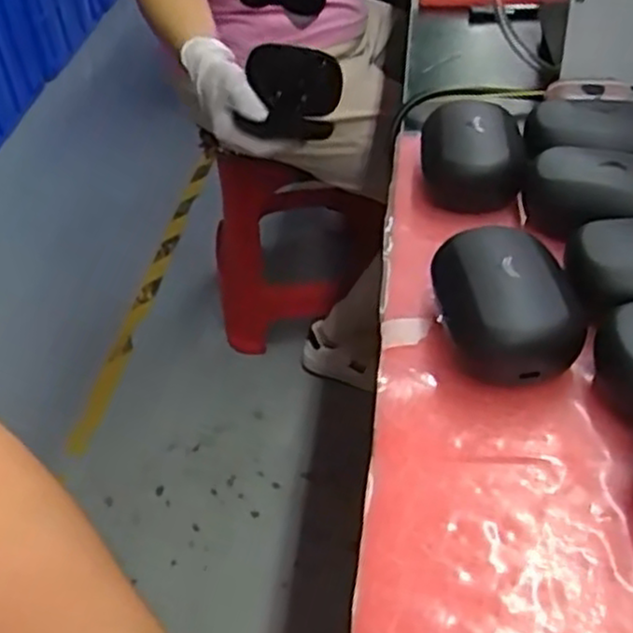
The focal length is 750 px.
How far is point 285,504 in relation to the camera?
45.30 inches

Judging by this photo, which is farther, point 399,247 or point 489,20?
point 489,20

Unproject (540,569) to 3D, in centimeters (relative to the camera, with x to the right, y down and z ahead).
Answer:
(7.7, 8.8, 25.2)

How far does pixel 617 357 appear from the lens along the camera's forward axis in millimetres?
287

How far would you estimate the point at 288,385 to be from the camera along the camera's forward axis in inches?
51.17

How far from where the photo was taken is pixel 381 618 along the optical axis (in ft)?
0.81

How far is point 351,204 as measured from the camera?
5.089 ft

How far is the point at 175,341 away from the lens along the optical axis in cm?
141.2

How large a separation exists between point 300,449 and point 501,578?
0.96 m

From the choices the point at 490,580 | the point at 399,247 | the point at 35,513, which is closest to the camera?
the point at 490,580

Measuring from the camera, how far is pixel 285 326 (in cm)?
133.7

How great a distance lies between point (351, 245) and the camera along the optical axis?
1.60 metres

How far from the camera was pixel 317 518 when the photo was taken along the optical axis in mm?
1131

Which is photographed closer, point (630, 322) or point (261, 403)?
point (630, 322)

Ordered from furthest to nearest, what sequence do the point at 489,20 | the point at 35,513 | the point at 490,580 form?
the point at 489,20 → the point at 35,513 → the point at 490,580

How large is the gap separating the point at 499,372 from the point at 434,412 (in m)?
0.03

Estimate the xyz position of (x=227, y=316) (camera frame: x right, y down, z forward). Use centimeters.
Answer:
(-16.1, 0.0, 138.1)

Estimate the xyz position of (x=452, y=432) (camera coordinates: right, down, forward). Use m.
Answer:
(0.056, 0.048, 0.304)

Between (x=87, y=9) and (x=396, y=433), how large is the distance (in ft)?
7.98

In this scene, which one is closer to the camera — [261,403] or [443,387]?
[443,387]

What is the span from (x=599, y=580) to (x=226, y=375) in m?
1.12

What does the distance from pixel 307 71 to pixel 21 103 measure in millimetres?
1652
